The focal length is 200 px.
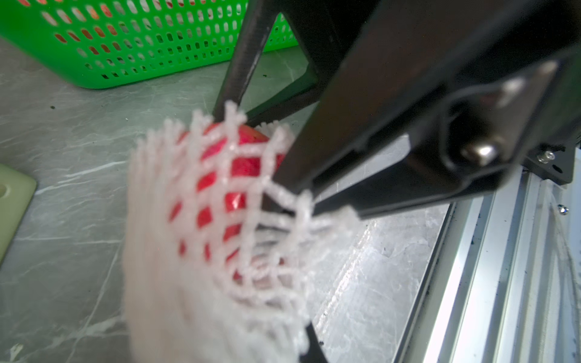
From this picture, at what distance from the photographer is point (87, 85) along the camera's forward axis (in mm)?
166

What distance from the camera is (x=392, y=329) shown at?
0.484 ft

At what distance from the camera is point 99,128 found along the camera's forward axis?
16.8 cm

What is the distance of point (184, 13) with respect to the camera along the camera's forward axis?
141 millimetres

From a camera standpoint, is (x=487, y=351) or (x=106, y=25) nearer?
(x=106, y=25)

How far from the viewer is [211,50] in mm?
181

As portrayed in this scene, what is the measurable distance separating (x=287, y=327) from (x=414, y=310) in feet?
0.469

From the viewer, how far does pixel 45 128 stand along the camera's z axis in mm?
162

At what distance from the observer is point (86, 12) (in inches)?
4.68

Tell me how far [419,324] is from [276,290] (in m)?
0.154

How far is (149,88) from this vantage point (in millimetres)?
187

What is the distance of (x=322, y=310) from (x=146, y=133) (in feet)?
0.630

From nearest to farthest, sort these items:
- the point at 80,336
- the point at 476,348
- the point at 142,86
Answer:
the point at 80,336, the point at 476,348, the point at 142,86

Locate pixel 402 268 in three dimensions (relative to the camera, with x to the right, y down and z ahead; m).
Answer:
(0.096, 0.068, 0.164)

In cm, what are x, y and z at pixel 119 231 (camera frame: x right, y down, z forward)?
(-11.7, 3.6, 14.5)

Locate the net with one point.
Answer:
[194, 238]

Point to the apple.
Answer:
(238, 163)

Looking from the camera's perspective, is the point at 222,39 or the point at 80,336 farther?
the point at 222,39

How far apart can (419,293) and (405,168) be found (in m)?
0.143
